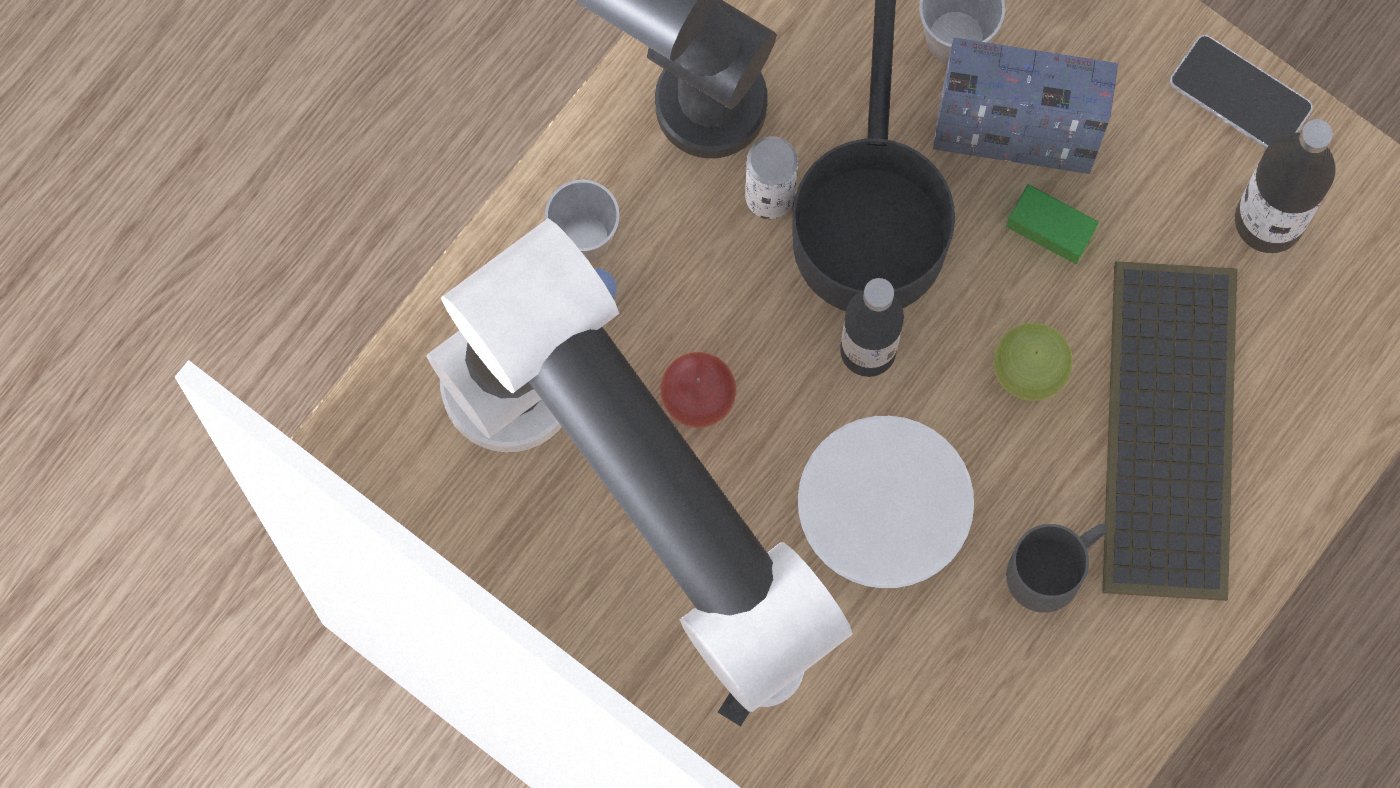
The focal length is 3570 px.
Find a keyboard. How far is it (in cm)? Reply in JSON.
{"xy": [1170, 431], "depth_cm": 375.5}
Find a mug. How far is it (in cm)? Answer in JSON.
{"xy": [1050, 566], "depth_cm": 373.1}
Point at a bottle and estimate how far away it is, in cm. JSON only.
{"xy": [1286, 189], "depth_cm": 362.3}
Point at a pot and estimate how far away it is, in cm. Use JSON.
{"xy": [873, 203], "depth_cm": 382.4}
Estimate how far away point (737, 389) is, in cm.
378.0
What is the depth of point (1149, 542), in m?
3.727
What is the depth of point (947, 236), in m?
3.769
